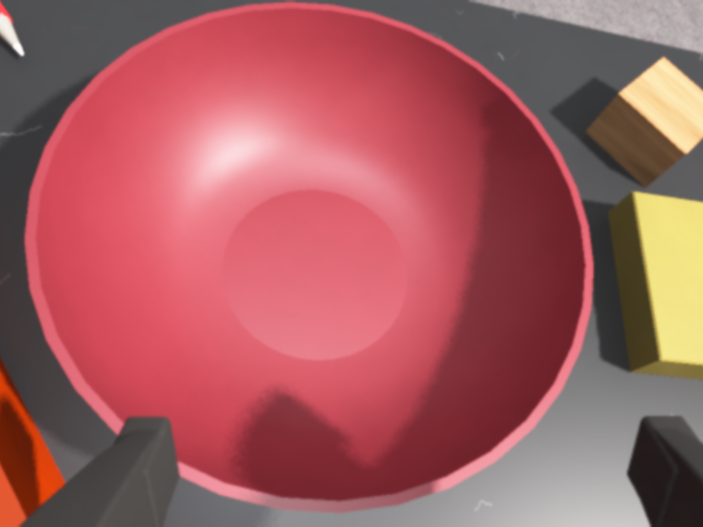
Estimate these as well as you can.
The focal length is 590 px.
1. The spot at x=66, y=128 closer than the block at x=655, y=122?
Yes.
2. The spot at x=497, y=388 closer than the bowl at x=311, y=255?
Yes.
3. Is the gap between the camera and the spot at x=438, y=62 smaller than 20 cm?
No.
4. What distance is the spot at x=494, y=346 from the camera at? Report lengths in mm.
It's roughly 224 mm from the lens.
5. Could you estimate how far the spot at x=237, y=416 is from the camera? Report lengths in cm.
Close to 20.4 cm.
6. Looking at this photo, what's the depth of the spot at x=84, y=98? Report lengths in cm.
Somewhere near 20.1 cm.
